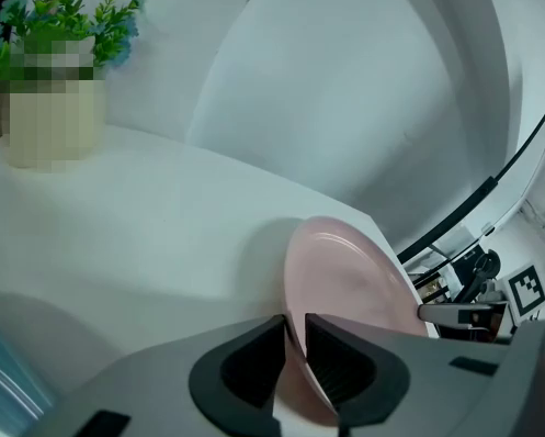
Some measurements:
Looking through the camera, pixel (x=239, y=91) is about 34.0 centimetres away.
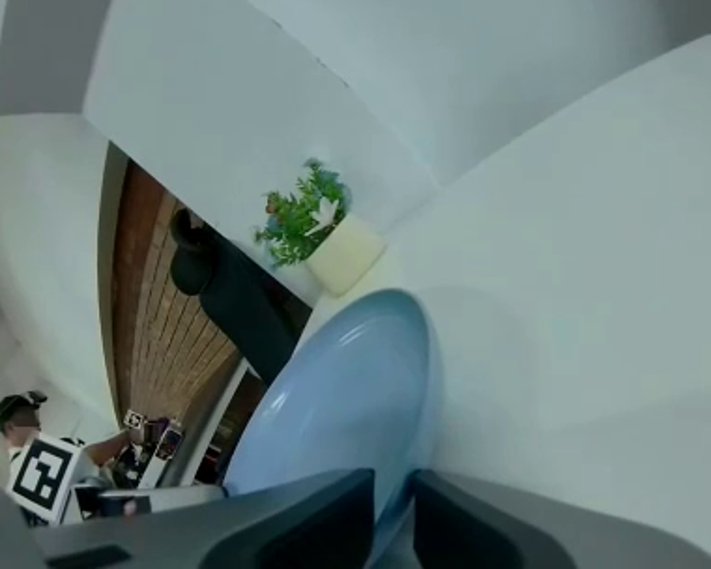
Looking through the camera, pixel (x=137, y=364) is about 177.6 centimetres away.
